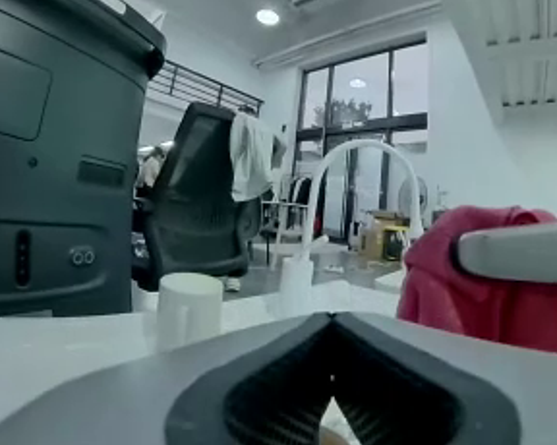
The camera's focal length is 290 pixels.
1. I'd like the distance from the camera to the point at (213, 324). Measure in feet. Number only.
1.2
2. So how far away from us is the point at (407, 53) in this picture, in feet? Number only.
14.5
3. Less than 20 feet from the camera: is that where the point at (451, 126) is?
Yes.
4. depth from camera for the point at (534, 118)
Measure in feet. Number only.
9.6
